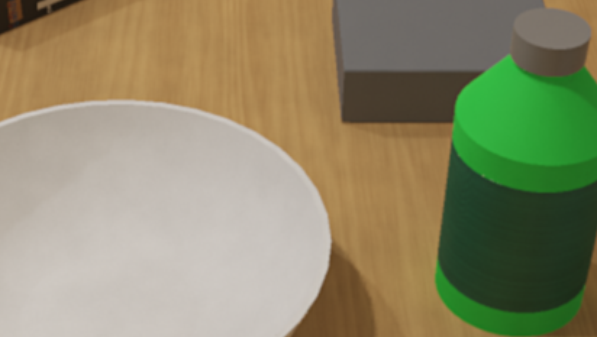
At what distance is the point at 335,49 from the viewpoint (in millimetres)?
753

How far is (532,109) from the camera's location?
52.6 cm

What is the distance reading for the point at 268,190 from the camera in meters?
0.606

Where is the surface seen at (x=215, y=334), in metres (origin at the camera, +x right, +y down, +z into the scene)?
(-0.036, 0.073, 0.575)

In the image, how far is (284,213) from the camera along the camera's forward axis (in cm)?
59.5

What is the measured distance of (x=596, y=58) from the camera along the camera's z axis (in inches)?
29.94

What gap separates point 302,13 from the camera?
79.1cm

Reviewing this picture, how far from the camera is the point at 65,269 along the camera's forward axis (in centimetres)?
60.6

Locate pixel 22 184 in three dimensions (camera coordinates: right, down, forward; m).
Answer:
(-0.131, 0.008, 0.620)

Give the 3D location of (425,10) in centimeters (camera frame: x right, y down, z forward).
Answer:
(7.0, -8.7, 73.1)

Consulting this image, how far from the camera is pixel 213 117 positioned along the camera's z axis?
621mm

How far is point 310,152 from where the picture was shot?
2.251 feet
